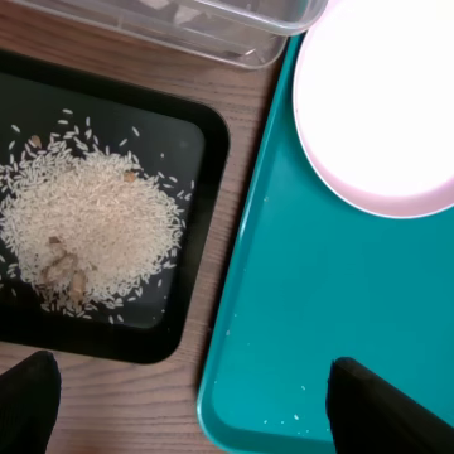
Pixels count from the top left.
(1) Left or right: where is the teal tray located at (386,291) relative to the jaws?
Solution: right
(2) How far forward, along the gripper's axis, is the teal tray from the tips of the jaws? [millimetres]
Solution: 221
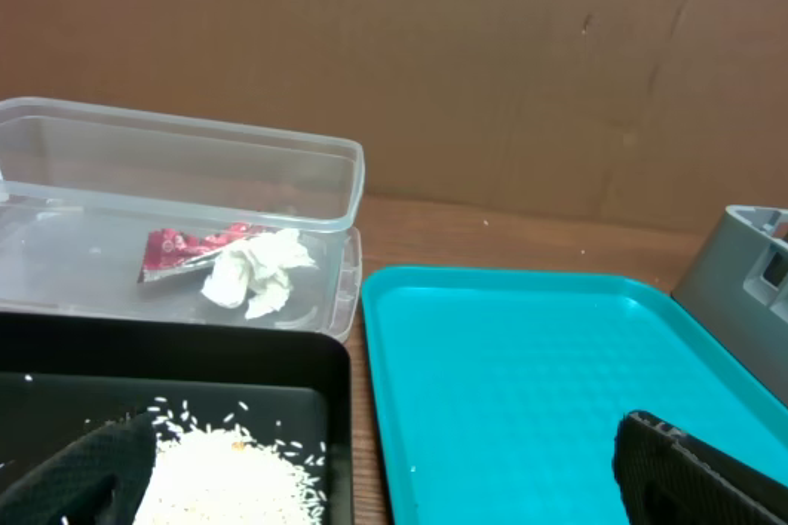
(3) Left or right: where is the black tray located at (100,364) relative to the jaws?
Solution: left
(4) How far forward, along the gripper's axis, is the teal tray located at (520,355) from the tips of the jaws? [millimetres]
Solution: 240
